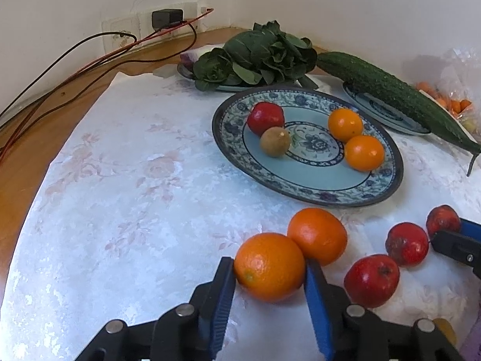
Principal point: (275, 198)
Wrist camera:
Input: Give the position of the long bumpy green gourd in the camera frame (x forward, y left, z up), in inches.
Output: [10.9, -5.4, 6.8]
